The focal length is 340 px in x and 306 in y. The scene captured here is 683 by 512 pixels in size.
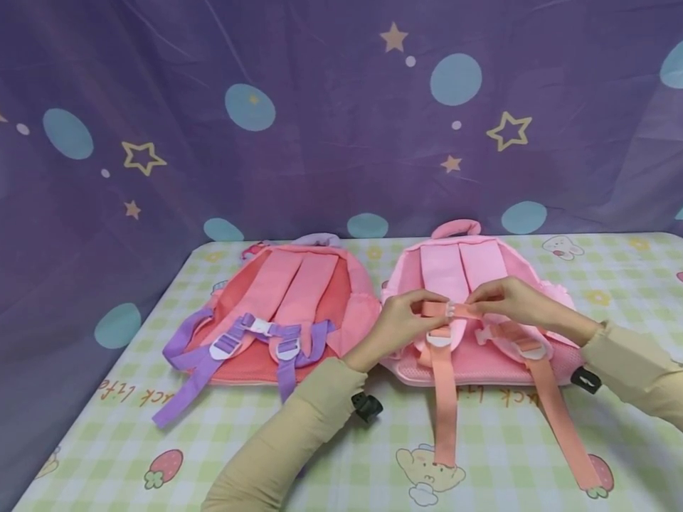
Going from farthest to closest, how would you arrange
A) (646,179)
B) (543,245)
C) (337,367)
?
1. (543,245)
2. (646,179)
3. (337,367)

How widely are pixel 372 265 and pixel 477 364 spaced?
0.950ft

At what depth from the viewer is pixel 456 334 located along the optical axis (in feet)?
1.39

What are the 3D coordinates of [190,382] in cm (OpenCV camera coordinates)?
(-20.3, 19.2, 48.7)

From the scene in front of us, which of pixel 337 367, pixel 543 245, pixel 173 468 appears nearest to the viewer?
pixel 337 367

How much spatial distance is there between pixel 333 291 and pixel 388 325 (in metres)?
0.20

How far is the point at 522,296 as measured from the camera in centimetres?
37.7

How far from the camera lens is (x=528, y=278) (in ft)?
1.68

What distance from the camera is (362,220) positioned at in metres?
0.69

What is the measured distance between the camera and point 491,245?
0.57 m

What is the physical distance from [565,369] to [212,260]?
0.66 meters

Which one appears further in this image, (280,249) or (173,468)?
(280,249)

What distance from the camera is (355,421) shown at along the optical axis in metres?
0.44

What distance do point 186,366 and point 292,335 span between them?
5.79 inches

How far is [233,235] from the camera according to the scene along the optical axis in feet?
2.53

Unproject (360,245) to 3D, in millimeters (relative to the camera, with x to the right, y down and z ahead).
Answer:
(40, -24, 687)

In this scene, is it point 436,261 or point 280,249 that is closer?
point 436,261

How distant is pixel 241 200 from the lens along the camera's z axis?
682 millimetres

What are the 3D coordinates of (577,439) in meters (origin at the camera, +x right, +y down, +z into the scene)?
(0.280, 0.242, 0.374)

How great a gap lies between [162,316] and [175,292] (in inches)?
2.28

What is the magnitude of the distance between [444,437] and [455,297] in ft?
0.64

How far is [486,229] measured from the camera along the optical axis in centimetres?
66.9

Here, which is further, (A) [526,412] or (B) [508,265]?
(B) [508,265]
